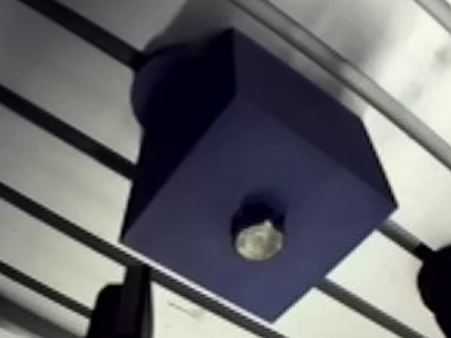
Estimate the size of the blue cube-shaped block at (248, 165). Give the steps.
True size ≈ 9.6 cm
Edge pixels: (175, 271), (307, 81)
Size in pixels = √((307 − 175)² + (271 − 81)²) = 231 px
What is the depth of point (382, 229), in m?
0.307
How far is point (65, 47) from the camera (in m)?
0.251
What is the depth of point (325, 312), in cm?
33.6
